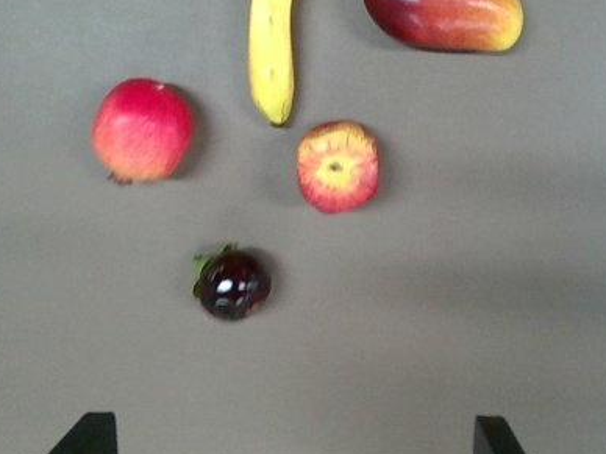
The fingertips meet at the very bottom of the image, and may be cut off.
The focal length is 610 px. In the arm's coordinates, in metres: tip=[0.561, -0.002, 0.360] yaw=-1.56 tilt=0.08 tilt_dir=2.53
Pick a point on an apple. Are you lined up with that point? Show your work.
Apple: pixel (338, 167)
Going straight down, the gripper lands at: (341, 227)
Gap right in the image ≈ 0.001 m
Gap up in the image ≈ 0.056 m
Image right, in the arm's axes = (cos(yaw), sin(yaw)) = (cos(-1.56), sin(-1.56)) = (0.011, -1.000)
Image up, in the arm's axes = (-sin(yaw), cos(yaw)) = (1.000, 0.011)
Move = gap right × image right + gap up × image up = 0.001 × (0.011, -1.000) + 0.056 × (1.000, 0.011) = (0.056, 0.000) m
Target = tip + move = (0.561, -0.002) + (0.056, 0.000) = (0.617, -0.002) m
Length of the move = √(0.056² + 0.000²) = 0.056 m
Lined up (within 0.02 m)? 0.056 ≥ 0.02, so no
